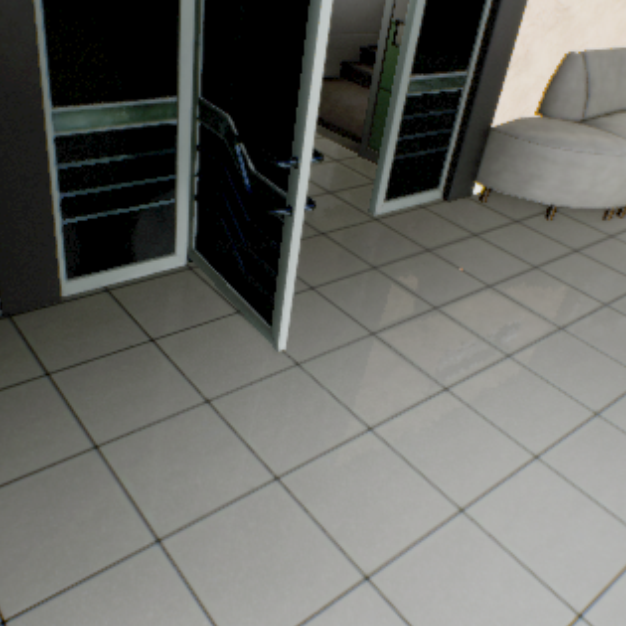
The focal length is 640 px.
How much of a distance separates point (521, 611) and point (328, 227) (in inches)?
108

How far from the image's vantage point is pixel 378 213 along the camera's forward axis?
457 cm

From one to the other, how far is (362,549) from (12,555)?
1.15m

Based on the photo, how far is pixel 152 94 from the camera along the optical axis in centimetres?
301

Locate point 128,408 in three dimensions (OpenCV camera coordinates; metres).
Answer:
(-0.77, 0.39, 2.65)

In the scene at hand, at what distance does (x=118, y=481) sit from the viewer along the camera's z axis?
91.9 inches

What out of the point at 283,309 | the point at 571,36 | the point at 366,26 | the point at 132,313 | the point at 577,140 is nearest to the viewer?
the point at 283,309

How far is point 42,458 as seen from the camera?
2376 mm

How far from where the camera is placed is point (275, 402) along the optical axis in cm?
280

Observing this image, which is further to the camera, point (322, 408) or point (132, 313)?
point (132, 313)

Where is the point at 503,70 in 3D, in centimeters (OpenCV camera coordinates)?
(136, -175, 454)

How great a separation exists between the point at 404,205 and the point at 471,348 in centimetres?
171

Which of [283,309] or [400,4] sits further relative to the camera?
[400,4]

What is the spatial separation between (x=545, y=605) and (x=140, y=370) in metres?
1.84

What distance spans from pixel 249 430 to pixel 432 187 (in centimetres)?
292

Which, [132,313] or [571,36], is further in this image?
[571,36]

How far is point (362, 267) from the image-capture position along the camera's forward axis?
12.8 ft

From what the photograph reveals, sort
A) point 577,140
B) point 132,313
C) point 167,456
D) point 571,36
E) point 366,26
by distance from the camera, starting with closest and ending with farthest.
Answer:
point 167,456 → point 132,313 → point 577,140 → point 571,36 → point 366,26

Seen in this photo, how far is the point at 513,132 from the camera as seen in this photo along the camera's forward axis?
4.66 m

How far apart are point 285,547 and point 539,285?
255 centimetres

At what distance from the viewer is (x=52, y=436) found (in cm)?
247

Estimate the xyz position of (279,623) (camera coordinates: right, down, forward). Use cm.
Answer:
(-11, 95, 199)

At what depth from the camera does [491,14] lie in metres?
4.22
